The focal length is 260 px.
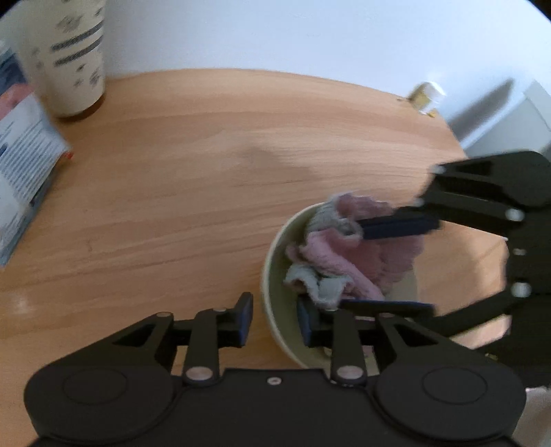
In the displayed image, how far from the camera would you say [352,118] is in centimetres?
34.8

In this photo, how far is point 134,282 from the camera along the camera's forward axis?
179 millimetres

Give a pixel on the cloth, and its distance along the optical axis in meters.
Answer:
[344, 254], 0.168 meters

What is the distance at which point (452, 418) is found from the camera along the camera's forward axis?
0.034 meters

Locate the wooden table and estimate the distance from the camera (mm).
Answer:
[172, 193], 217 mm

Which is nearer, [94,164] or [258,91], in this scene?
[94,164]

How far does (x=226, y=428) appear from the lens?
0.040 meters

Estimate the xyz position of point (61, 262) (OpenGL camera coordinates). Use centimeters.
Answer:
(-18.1, -2.4, -16.0)

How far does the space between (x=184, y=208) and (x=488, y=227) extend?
0.230 metres

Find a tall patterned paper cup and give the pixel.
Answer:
[72, 58]

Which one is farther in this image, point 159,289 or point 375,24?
point 375,24

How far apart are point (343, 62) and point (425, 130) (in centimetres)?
22.7

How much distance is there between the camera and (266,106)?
0.298 metres

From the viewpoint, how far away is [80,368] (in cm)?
4.8

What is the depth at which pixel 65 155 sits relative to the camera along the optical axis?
178mm

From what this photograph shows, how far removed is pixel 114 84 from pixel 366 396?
0.376m

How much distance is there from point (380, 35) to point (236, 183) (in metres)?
0.339

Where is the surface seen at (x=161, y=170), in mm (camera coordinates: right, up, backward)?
(-108, 61, -221)

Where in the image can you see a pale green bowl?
(276, 261)

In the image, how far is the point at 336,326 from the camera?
8.8 centimetres

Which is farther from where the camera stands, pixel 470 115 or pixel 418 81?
pixel 470 115
